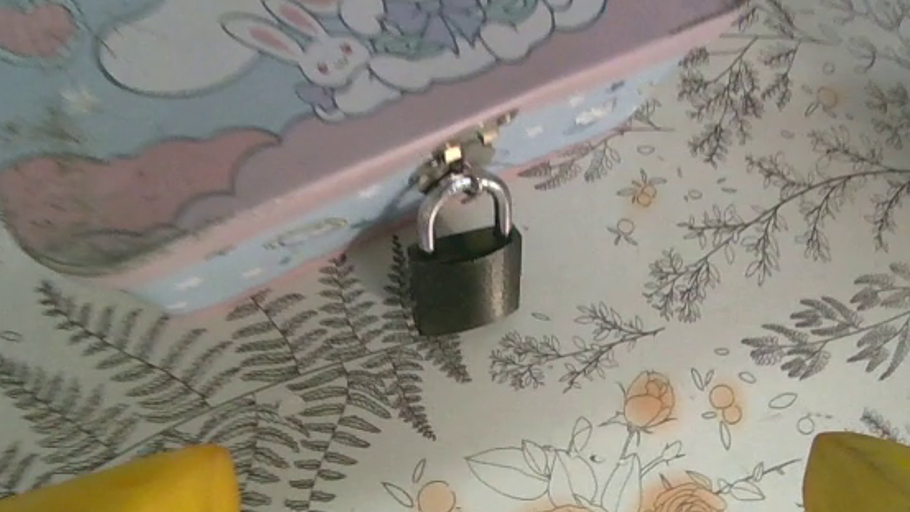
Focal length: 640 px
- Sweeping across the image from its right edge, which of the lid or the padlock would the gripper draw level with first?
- the padlock
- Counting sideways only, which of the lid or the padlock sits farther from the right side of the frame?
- the lid
